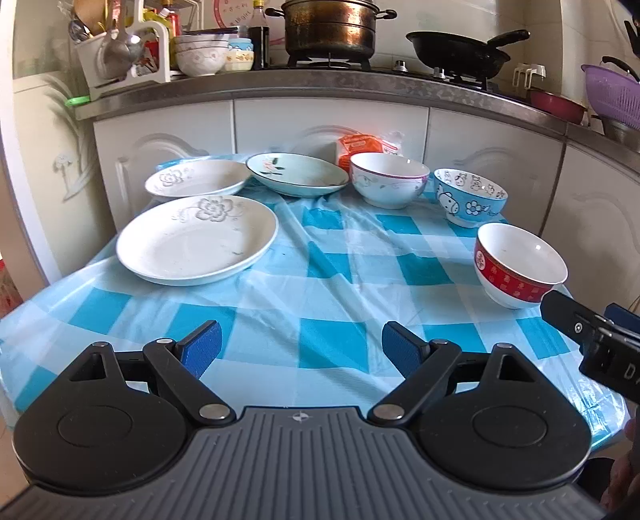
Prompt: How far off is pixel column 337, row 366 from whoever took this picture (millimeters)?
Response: 199

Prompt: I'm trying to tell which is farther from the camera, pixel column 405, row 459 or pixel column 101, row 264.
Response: pixel column 101, row 264

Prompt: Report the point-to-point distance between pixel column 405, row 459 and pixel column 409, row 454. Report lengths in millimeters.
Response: 2

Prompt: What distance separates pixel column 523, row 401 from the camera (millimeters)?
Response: 55

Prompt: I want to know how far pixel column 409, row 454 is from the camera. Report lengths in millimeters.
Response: 47

